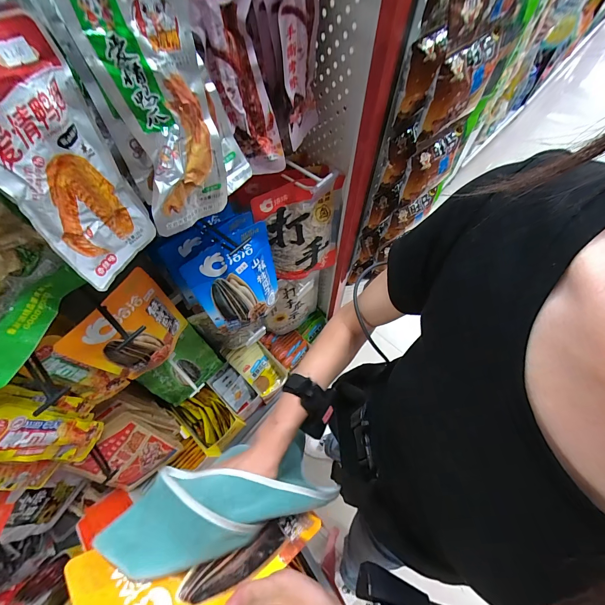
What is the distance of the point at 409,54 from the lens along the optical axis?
1.285 ft

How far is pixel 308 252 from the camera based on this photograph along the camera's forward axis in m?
0.67

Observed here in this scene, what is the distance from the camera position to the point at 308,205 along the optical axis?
59.8 centimetres

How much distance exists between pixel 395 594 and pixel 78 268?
44.6 centimetres

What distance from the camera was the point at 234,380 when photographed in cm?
100.3

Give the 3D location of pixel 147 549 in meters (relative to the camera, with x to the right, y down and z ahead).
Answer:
(-0.145, 0.231, 0.283)

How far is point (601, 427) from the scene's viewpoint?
0.15 metres

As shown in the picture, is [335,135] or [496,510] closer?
[496,510]

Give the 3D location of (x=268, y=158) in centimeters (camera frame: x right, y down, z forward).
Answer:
(-4.8, -20.4, 42.5)

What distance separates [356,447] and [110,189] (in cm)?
40.8

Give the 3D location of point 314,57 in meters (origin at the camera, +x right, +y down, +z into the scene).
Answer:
(0.016, -0.339, 0.416)

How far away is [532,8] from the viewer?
43.9 centimetres

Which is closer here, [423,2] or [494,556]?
[494,556]

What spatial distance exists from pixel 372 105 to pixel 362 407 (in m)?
0.42

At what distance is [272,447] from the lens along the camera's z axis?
36.0cm

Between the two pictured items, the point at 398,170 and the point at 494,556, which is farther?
the point at 398,170

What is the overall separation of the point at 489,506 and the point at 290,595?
0.662 ft

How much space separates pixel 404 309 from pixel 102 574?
39.2cm

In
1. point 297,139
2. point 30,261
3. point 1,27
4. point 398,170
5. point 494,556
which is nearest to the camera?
point 1,27

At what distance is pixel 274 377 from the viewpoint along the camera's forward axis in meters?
1.10

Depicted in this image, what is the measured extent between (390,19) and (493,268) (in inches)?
11.89

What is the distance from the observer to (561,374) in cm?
16.8

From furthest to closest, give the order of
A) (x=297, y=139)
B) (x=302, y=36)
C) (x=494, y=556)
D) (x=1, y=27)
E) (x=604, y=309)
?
(x=297, y=139), (x=302, y=36), (x=494, y=556), (x=1, y=27), (x=604, y=309)
